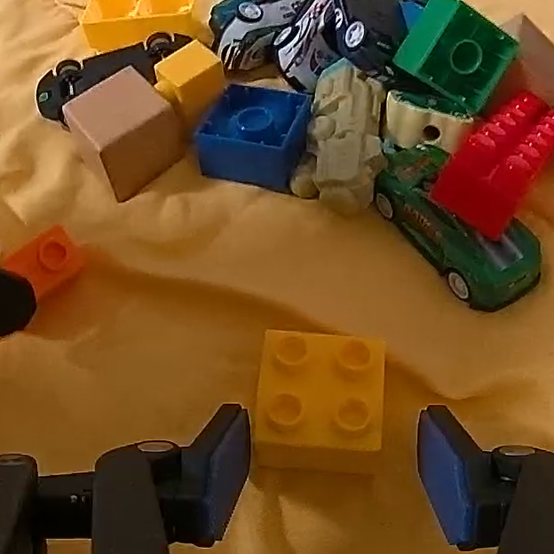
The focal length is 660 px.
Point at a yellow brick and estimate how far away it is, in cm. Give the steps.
Pixel: (320, 398)
Opposite edges: (313, 470), (325, 334)
Size in pixels = sqrt((325 - 313)^2 + (470 - 334)^2) = 137 px
Actual size ≈ 3.5 cm
Distance = focal length * actual size / size in pixels = 660 * 3.5 / 137 = 16.9 cm
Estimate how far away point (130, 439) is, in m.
0.17
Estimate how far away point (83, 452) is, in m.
0.16
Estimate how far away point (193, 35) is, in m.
0.26
